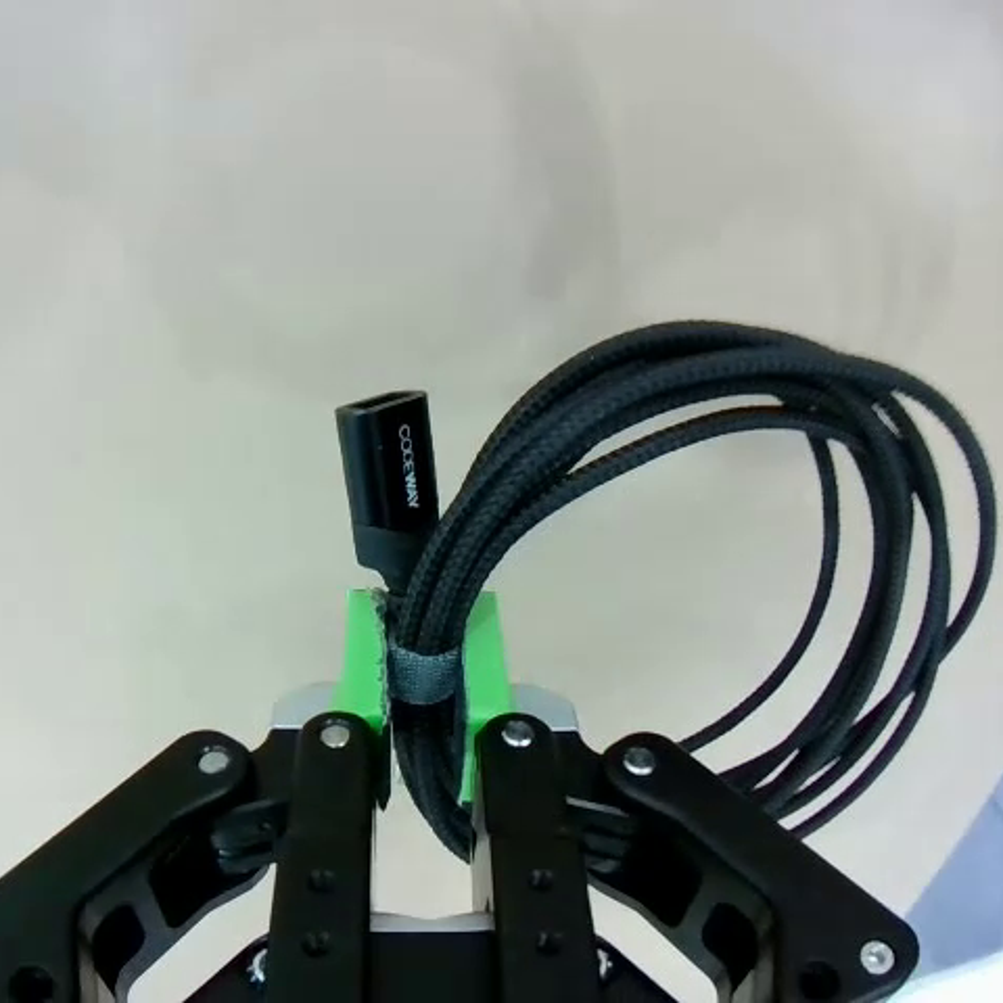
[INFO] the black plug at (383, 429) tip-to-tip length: 3.5 cm
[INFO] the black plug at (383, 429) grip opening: 1.5 cm
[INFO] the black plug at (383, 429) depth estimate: 12.9 cm
